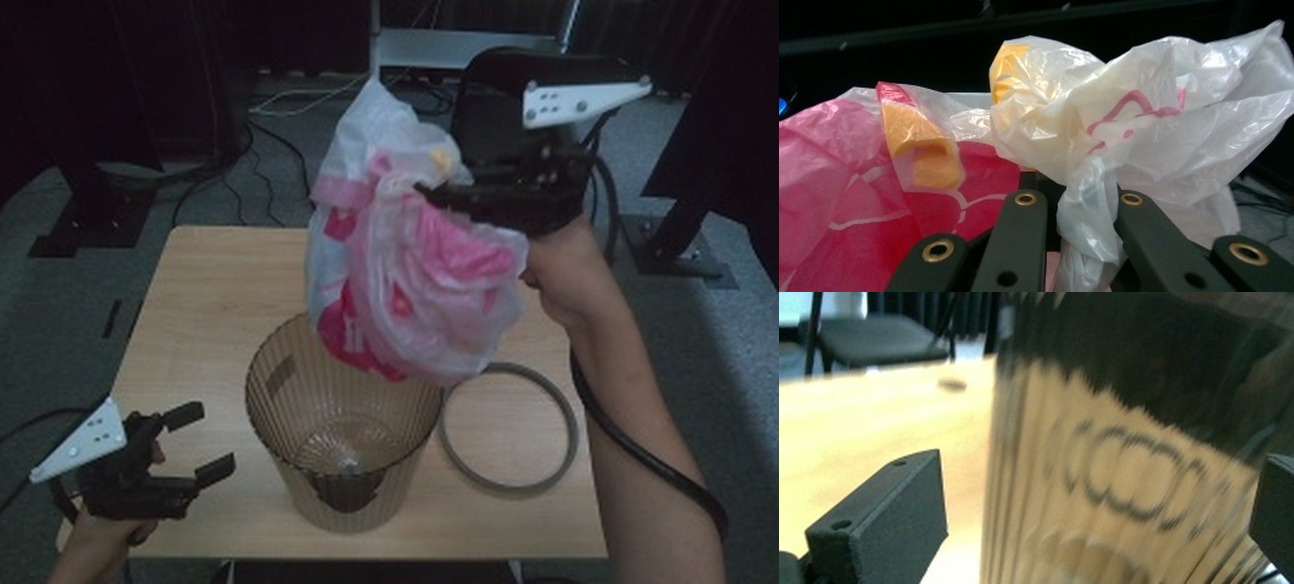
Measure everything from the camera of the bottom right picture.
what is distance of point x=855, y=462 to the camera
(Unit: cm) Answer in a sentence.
Point x=855, y=462 appears at a camera distance of 41.3 cm.
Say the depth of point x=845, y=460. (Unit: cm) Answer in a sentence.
Along the camera's viewing axis, point x=845, y=460 is 41.2 cm out.
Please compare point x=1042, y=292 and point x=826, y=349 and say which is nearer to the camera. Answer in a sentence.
For point x=1042, y=292 versus point x=826, y=349, closer to the camera is point x=1042, y=292.
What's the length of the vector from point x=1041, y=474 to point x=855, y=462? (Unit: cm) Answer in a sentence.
Measured in 3D, the distance from point x=1041, y=474 to point x=855, y=462 is 31.2 cm.
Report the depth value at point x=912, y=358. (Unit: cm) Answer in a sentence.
From where the picture was taken, point x=912, y=358 is about 121.9 cm away.
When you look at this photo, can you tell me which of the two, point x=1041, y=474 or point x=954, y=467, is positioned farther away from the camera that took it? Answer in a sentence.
Of point x=1041, y=474 and point x=954, y=467, the one farther from the camera is point x=954, y=467.
